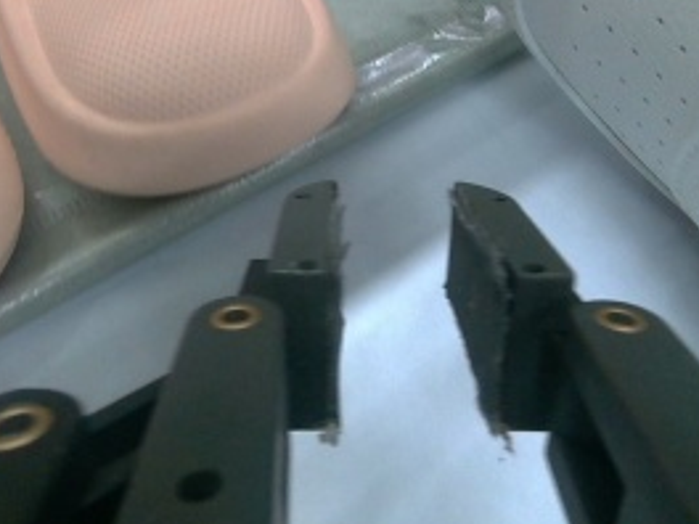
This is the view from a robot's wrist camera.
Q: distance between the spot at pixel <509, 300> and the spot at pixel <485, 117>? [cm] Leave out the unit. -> 11.4
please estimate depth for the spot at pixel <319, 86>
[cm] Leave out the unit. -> 14.8
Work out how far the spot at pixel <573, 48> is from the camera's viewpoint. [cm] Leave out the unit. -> 13.4
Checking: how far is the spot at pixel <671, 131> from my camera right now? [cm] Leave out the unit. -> 12.2
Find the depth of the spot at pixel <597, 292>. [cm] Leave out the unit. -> 15.3
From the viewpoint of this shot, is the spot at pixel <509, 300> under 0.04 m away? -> Nope.
